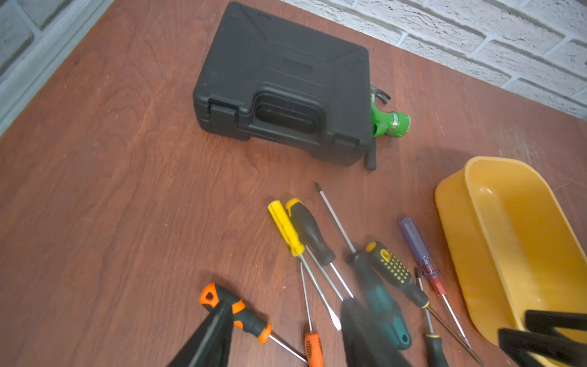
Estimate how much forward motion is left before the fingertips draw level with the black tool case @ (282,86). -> 23.5 centimetres
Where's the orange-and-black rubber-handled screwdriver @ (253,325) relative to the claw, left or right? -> Left
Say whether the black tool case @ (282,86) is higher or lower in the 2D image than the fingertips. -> Higher
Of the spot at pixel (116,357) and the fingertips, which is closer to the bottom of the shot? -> The spot at pixel (116,357)
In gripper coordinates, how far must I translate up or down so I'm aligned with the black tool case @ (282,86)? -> Up by 7.8 centimetres
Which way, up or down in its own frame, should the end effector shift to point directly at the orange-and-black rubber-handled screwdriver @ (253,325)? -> Down
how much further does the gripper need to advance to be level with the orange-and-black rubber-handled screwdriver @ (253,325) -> 6.7 centimetres
